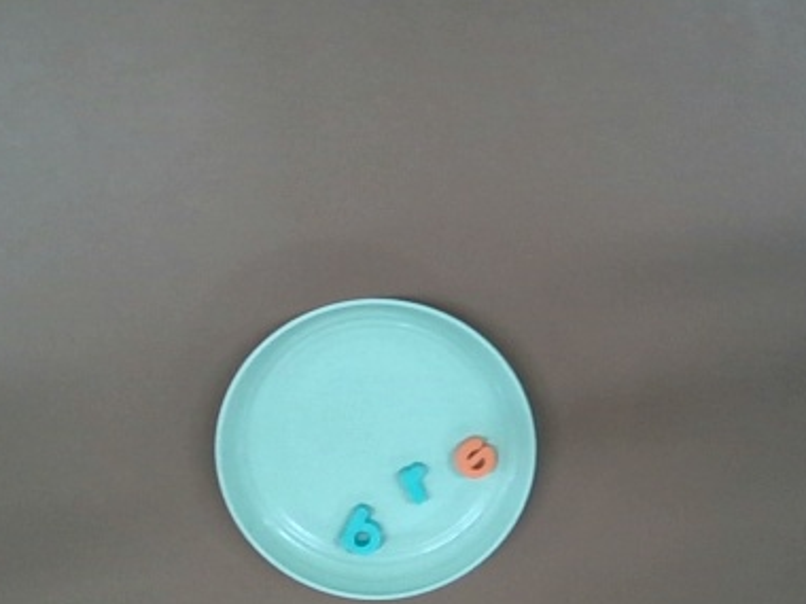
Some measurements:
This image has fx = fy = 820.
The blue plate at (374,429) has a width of 0.198 m.
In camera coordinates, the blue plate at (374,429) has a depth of 0.528 m.
